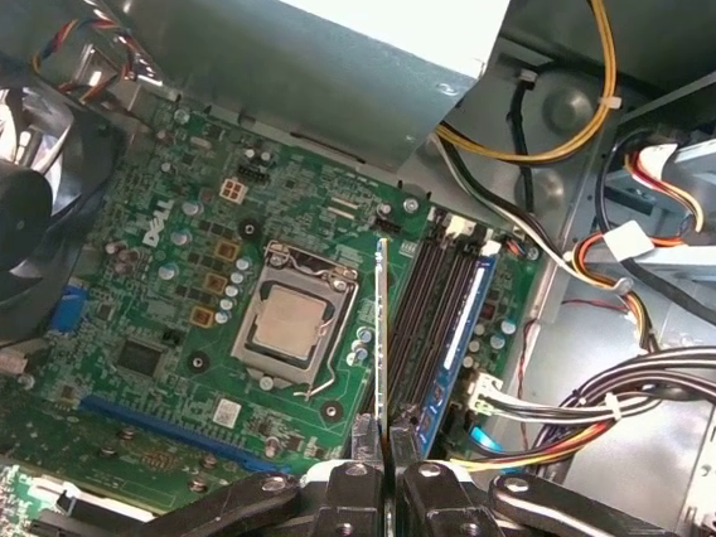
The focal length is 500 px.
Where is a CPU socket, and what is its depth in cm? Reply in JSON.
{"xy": [301, 300], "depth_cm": 26.3}
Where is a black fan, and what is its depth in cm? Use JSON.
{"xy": [30, 172], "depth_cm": 16.3}
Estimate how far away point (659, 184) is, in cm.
22.0
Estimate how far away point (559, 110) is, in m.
0.294
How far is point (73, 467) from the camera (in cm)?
19.5
